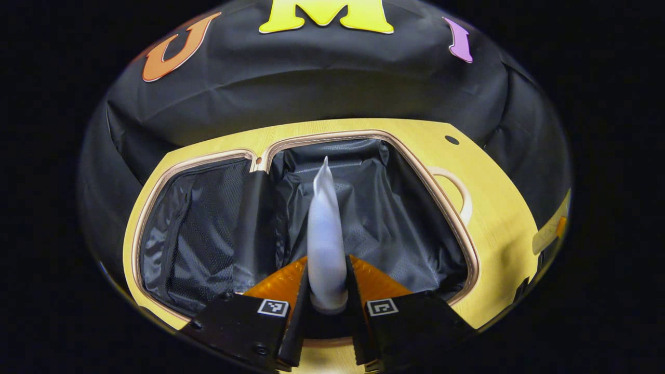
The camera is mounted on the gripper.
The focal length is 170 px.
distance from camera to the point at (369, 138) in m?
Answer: 0.263 m.
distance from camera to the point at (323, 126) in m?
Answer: 0.409 m.
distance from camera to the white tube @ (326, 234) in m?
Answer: 0.133 m.
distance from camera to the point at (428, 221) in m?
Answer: 0.176 m.
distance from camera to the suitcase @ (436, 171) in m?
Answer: 0.306 m.
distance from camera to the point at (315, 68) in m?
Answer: 0.293 m.
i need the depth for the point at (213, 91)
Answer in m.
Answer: 0.265 m.
